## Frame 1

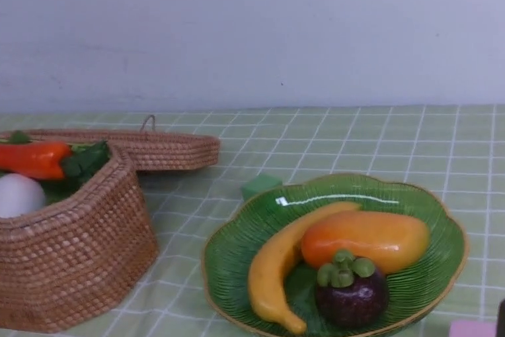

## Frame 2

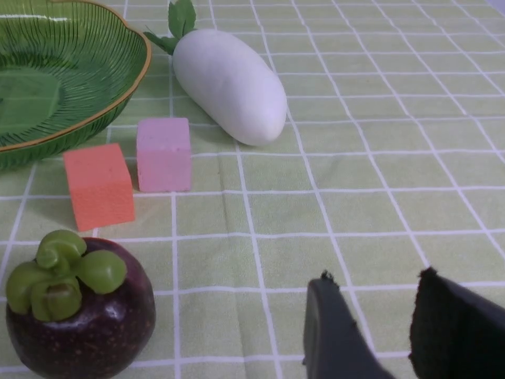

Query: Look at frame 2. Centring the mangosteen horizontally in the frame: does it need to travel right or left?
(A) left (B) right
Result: B
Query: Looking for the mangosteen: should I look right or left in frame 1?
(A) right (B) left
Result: A
